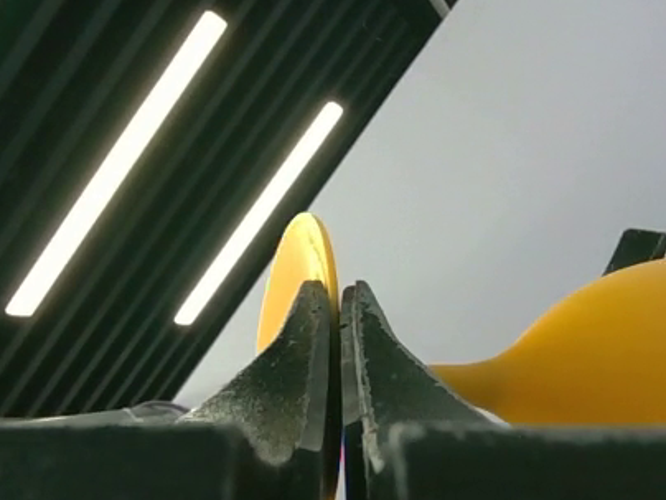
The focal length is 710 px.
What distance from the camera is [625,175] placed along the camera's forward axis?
796mm

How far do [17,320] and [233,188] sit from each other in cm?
91.8

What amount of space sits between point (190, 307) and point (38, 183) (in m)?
1.147

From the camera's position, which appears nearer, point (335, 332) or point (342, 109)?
point (335, 332)

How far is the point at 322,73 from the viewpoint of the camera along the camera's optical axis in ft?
9.039

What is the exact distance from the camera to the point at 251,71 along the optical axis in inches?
96.76

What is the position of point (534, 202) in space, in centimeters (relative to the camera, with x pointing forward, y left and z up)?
(83.6, -23.9, 5.7)

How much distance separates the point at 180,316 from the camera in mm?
3123

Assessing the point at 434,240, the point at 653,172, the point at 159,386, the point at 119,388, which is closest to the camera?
the point at 653,172

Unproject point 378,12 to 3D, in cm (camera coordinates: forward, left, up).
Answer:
(274.7, -17.9, 93.2)

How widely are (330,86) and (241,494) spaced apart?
9.475 ft

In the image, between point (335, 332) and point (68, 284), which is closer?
point (335, 332)

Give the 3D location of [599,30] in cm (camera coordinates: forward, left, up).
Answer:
(82.2, -31.5, 25.9)

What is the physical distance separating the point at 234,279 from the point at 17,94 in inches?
62.27

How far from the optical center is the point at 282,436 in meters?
0.073

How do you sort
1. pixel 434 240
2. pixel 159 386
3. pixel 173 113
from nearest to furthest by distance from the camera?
1. pixel 434 240
2. pixel 173 113
3. pixel 159 386

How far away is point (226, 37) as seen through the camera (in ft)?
7.450

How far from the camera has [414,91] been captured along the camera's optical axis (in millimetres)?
911

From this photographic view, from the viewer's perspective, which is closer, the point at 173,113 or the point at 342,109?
the point at 173,113

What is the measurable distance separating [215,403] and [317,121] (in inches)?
113.80

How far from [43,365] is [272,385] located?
282.3 centimetres

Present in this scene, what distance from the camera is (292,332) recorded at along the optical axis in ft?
0.367

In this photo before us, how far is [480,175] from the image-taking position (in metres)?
0.865
